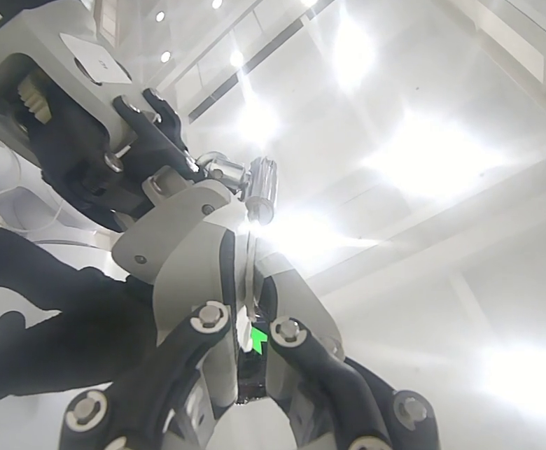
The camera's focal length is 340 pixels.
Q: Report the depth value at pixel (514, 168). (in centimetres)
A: ~388.1cm
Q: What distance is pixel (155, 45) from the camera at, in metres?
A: ~6.154m
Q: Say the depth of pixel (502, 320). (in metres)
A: ~3.444m
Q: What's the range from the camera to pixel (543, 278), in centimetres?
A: ~337.8cm
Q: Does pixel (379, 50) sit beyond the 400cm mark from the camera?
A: yes
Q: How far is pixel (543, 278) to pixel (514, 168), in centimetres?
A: ~128.5cm
